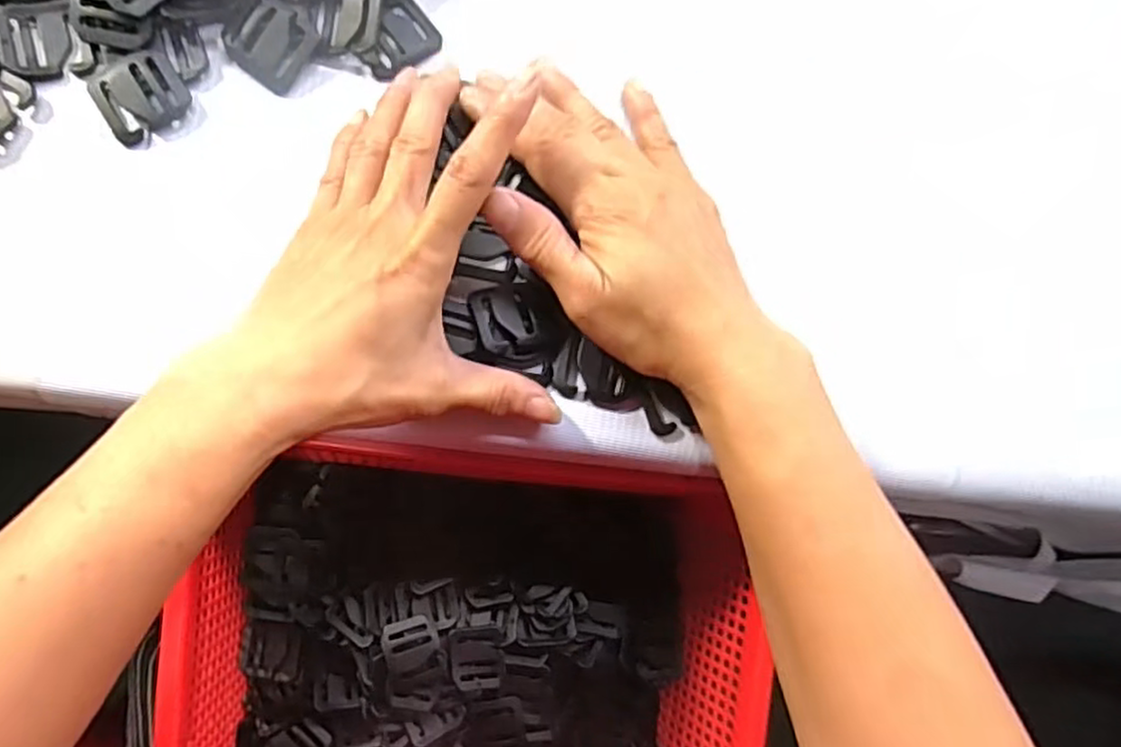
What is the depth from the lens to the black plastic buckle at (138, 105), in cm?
29.1
